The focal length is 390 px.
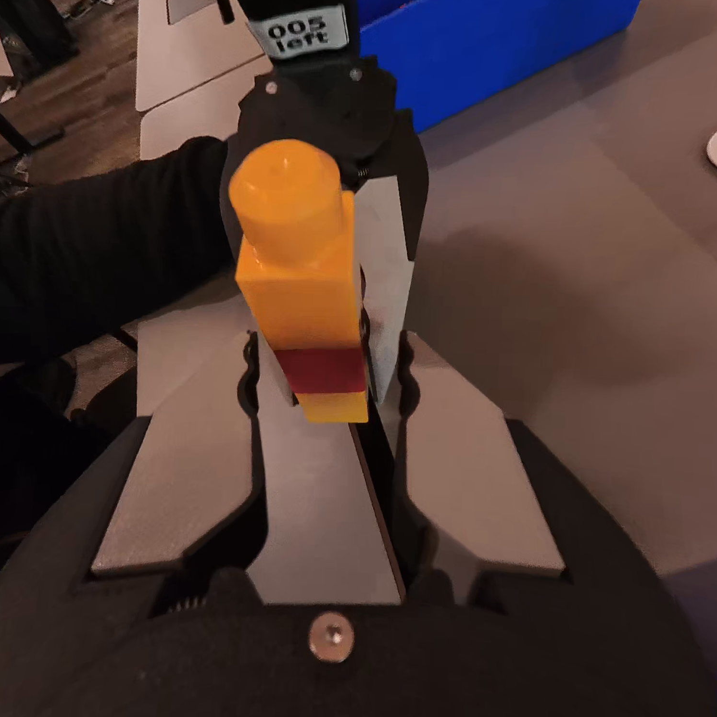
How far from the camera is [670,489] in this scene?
199 millimetres

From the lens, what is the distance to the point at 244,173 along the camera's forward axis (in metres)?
0.09

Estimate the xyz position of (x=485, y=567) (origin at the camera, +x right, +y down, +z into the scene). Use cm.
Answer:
(2.0, 3.4, 6.3)

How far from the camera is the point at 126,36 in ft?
9.72

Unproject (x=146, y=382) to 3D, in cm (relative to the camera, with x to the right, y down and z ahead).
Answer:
(-17.5, 2.0, 30.3)

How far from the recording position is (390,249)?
17.5 centimetres

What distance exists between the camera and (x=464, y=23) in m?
0.31

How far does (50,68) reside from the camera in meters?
3.09

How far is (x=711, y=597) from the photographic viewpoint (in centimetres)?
17.6

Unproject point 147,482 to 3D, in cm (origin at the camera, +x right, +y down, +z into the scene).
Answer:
(-4.1, 2.4, 7.2)

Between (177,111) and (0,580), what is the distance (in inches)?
24.42

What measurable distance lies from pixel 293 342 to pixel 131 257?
0.828 feet

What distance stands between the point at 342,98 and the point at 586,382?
7.81 inches

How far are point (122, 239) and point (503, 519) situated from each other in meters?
0.34

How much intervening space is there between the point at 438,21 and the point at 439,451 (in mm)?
346

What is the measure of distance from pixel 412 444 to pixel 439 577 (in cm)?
3.0

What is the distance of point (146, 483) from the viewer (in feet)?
0.23

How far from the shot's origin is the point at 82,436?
0.43 m
